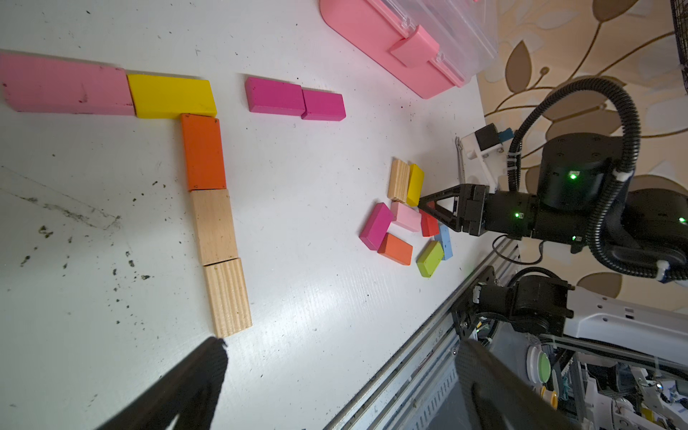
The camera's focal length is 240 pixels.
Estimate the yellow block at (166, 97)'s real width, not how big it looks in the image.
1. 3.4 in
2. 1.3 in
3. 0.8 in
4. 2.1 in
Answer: 2. 1.3 in
